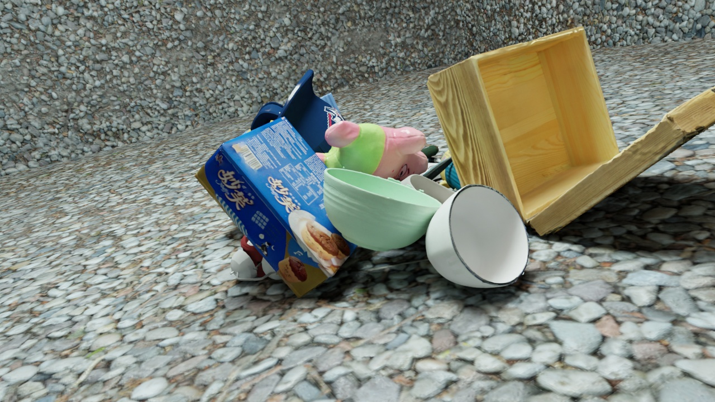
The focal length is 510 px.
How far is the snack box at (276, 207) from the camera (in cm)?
67.8
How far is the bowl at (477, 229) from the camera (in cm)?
57.6
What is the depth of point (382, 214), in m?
0.600
